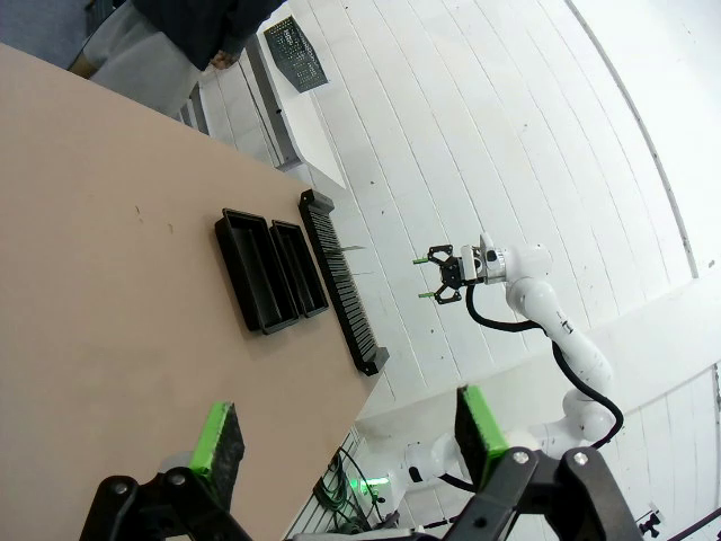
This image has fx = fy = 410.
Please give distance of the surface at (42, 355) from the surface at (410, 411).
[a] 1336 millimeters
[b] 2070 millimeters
[b] 2070 millimeters

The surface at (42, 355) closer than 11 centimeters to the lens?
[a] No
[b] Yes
[a] No

